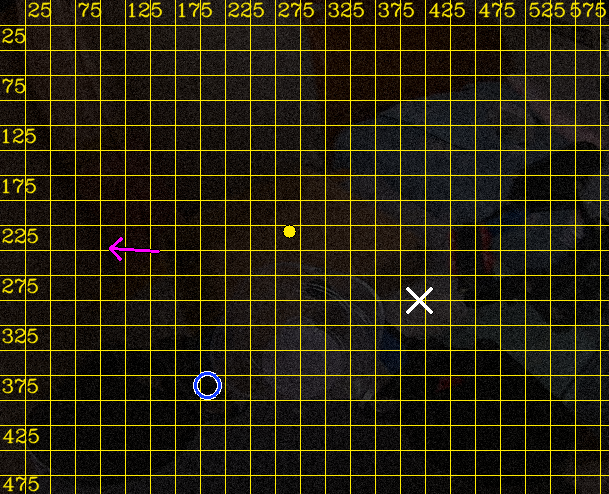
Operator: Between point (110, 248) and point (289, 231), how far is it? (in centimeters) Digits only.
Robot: 63.9
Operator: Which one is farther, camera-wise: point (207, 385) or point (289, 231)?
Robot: point (289, 231)
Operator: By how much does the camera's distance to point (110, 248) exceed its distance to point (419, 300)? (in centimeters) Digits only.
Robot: 44.7
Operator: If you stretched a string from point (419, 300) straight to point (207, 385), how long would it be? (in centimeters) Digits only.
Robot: 25.5
